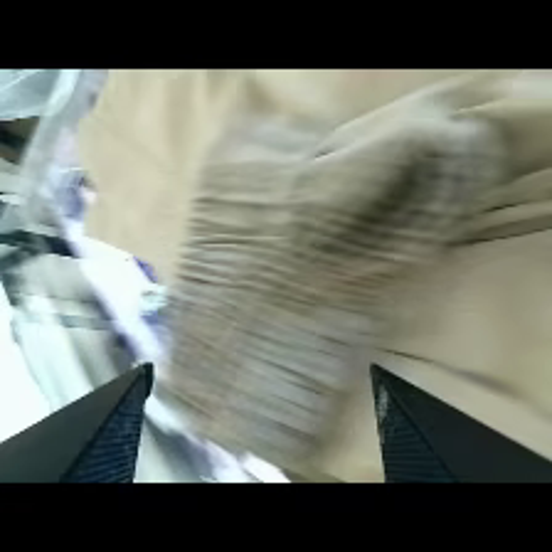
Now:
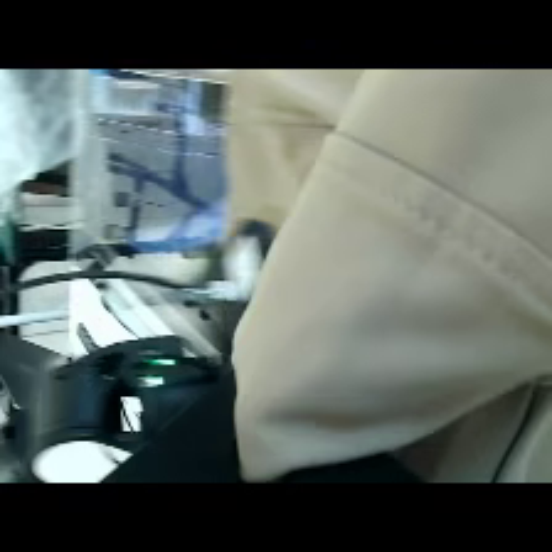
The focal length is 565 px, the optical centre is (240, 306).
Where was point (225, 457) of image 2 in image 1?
on the gripper
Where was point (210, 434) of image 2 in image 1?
on the gripper
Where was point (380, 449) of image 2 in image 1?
on the gripper
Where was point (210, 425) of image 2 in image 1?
on the gripper
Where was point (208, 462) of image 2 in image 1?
on the gripper
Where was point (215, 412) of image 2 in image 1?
on the gripper
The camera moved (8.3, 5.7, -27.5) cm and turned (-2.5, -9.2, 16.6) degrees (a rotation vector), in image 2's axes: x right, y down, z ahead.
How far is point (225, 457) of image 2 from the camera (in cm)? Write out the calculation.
Same point in image 1: it moves with the camera, so can't triangulate
Estimated depth ≈ 11.2 cm
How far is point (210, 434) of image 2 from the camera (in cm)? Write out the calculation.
Same point in image 1: it moves with the camera, so can't triangulate
Estimated depth ≈ 11.9 cm
